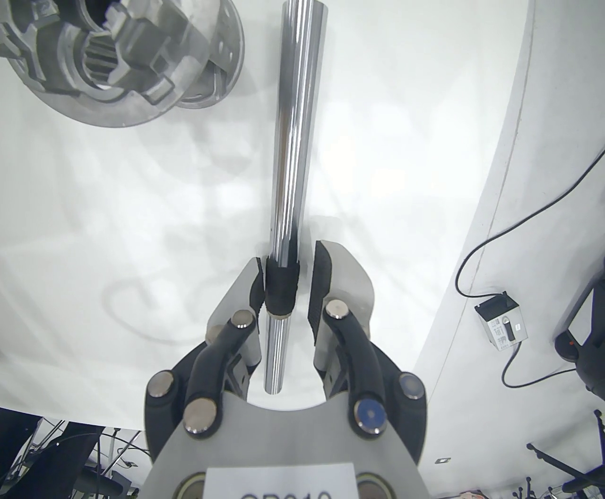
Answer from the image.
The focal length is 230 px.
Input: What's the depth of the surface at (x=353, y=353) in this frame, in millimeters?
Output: Approx. 73 mm.
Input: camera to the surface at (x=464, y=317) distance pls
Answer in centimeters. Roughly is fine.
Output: Approx. 81 cm.
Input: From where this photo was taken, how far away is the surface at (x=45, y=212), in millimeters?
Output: Approx. 138 mm.
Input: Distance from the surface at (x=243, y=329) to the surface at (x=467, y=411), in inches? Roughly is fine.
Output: Approx. 59 in.
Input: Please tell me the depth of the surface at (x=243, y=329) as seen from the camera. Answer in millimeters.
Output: Approx. 83 mm.
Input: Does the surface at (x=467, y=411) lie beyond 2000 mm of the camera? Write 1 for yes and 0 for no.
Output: 0
